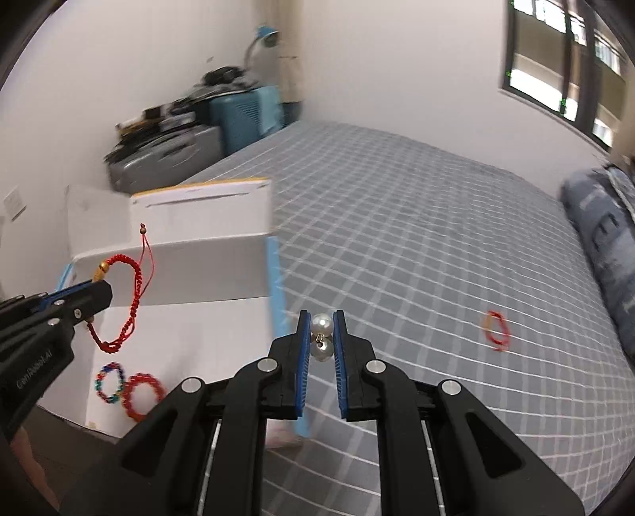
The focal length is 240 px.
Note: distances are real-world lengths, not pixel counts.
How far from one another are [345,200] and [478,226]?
398mm

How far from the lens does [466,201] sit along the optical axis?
2.300 feet

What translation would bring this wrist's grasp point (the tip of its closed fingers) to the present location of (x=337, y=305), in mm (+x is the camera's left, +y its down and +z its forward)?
(-20, 34, 238)

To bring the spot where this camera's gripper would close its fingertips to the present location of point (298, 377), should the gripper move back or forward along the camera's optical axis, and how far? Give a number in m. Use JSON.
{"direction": "back", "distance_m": 0.058}

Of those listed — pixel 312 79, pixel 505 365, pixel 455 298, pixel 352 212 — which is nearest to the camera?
pixel 505 365

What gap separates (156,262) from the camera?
0.275 metres

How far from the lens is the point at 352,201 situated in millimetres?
635

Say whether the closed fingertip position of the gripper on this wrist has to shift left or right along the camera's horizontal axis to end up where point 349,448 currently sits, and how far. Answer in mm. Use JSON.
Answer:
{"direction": "right", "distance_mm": 27}

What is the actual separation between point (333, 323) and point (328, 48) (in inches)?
50.81

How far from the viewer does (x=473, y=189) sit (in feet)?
2.489

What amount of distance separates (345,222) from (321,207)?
0.282ft

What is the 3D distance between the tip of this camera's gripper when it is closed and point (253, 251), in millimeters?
200

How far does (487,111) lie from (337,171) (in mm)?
754

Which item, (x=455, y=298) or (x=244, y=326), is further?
(x=455, y=298)

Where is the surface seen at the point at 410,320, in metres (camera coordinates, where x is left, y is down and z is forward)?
(-0.134, 0.096, 0.355)

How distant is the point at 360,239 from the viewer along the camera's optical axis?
509mm

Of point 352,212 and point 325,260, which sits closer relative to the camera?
point 325,260

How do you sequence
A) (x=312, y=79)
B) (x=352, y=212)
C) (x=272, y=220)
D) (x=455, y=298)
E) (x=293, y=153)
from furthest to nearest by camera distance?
(x=312, y=79) → (x=293, y=153) → (x=352, y=212) → (x=272, y=220) → (x=455, y=298)

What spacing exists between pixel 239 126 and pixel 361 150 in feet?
1.707

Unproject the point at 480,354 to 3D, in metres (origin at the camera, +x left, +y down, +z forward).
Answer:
(-0.243, 0.149, 0.303)

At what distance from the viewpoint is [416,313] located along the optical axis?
1.201 ft

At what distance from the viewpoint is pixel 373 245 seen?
0.495m

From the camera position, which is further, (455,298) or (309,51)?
(309,51)

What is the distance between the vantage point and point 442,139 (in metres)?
0.925

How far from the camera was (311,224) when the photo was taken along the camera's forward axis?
54.1 cm

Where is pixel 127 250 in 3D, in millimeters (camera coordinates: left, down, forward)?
(265, -11, 250)

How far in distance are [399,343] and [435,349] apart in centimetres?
5.8
